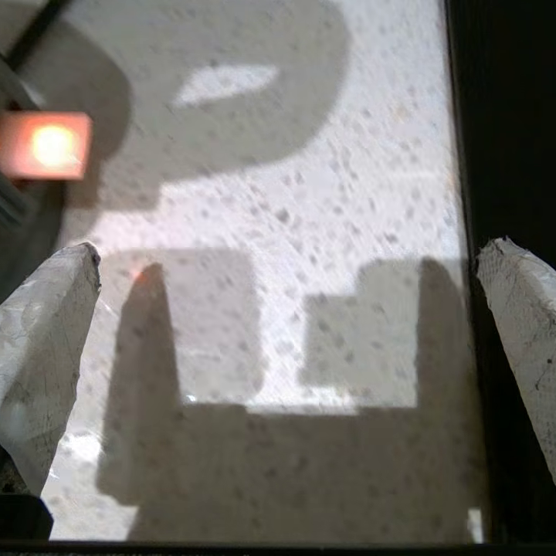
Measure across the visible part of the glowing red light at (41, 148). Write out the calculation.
Actual span ≈ 1.6 cm
Endpoints: (41, 177), (43, 112)
Span in pixels = √((43 - 41)² + (177 - 112)²) = 65 px
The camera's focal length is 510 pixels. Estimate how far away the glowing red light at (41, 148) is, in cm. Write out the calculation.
Depth = focal length · actual span / span in pixels = 510 · 1.6 / 65 = 12.6 cm
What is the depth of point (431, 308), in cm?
14.2
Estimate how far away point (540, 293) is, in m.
0.100
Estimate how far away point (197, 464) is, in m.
0.130
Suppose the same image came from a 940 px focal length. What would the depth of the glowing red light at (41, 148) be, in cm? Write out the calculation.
Depth = focal length · actual span / span in pixels = 940 · 1.6 / 65 = 23.1 cm
